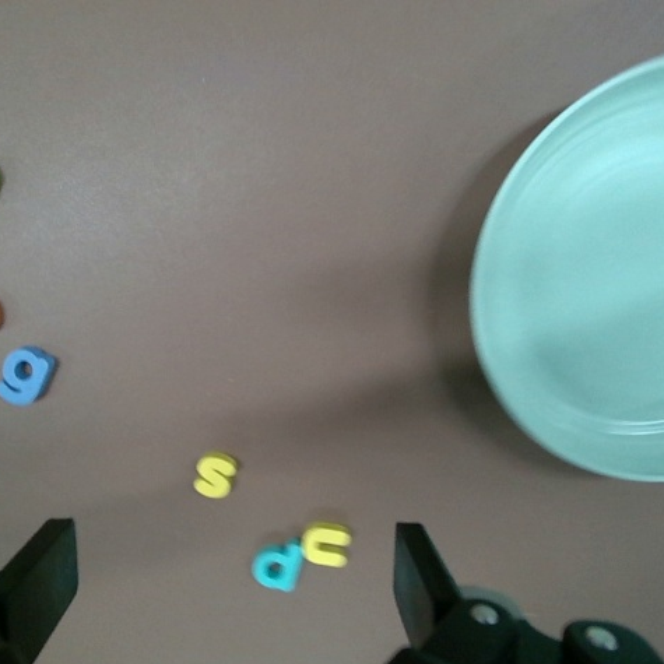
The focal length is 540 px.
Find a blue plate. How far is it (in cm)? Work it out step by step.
Position in the image: (597, 269)
Edge pixels: (595, 90), (595, 470)
Span in the image = 470 - 90 = 380 px
Physical span ≈ 18.2 cm
Distance from the camera = focal length × physical span / span in the image = 540 × 18.2 / 380 = 25.9 cm
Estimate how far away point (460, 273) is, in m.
0.278
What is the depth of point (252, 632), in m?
0.332
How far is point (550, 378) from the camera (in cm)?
27.8
